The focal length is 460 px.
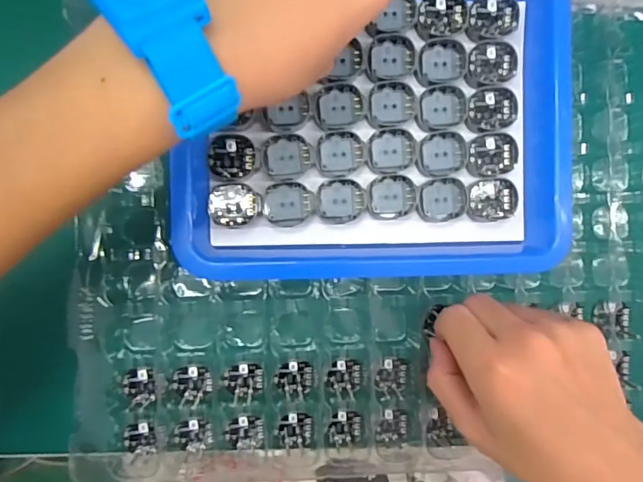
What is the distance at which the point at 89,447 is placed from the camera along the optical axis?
260 millimetres

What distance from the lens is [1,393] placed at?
0.295 meters

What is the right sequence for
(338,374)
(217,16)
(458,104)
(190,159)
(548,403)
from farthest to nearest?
(338,374) → (458,104) → (190,159) → (548,403) → (217,16)

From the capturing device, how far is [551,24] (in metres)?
0.254

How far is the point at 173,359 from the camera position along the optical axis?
26.2 cm

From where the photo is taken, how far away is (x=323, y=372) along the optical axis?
0.949 feet

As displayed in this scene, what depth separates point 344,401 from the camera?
11.43 inches

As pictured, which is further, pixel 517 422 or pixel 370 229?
pixel 370 229

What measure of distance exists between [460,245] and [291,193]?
0.106 meters

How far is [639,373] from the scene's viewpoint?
29.3 cm

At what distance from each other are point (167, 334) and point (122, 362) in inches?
1.20

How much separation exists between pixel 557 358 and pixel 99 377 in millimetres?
247

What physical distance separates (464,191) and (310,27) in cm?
13.8

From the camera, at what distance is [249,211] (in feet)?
0.833

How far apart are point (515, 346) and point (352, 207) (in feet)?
0.358

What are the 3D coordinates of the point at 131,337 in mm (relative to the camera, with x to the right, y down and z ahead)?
(-117, 60, 283)

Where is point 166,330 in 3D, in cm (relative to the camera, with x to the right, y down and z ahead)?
(-9.5, 5.5, 28.3)

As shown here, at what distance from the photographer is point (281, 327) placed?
0.289 metres

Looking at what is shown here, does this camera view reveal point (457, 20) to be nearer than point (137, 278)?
Yes

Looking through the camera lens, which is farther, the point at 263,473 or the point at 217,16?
the point at 263,473

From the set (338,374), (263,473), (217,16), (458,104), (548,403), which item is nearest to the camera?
(217,16)

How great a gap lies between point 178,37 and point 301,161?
124 mm

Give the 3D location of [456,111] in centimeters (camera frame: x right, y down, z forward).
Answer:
(7.7, -7.4, 26.3)
